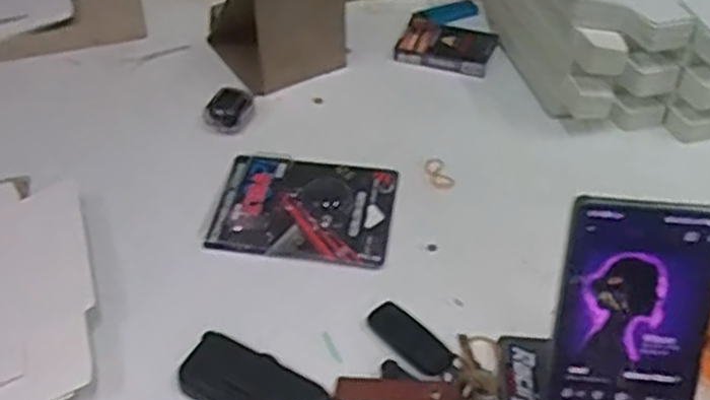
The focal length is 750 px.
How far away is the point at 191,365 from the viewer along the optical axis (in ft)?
1.729

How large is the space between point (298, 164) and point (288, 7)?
0.156 metres

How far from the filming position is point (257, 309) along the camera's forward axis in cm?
57.6

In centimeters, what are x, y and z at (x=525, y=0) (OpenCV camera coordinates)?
(16.9, -19.8, 77.0)

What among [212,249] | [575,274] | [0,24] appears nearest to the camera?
[575,274]

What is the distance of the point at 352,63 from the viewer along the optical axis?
0.803 metres

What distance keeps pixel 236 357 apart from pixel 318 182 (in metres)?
0.194

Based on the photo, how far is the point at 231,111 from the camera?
2.386ft

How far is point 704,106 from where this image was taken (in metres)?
0.699

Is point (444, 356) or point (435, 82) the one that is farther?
point (435, 82)

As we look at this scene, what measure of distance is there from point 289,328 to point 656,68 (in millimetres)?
403

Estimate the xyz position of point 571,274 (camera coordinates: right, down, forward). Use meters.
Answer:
(0.109, 0.038, 0.392)

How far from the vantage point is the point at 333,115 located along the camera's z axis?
2.531ft

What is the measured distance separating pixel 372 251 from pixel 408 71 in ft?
0.846

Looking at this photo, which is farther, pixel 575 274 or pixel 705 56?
pixel 705 56

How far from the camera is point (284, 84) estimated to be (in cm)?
77.2

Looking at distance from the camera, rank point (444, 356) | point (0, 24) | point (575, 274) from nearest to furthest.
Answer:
point (575, 274), point (444, 356), point (0, 24)

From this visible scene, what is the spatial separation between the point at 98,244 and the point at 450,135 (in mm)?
371

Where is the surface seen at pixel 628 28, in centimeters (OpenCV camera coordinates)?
(23.3, -14.6, 66.9)

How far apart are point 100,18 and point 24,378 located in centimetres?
52.4

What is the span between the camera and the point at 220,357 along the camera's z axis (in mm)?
528

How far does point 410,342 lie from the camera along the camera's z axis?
550mm

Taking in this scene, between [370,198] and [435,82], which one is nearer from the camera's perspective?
[370,198]
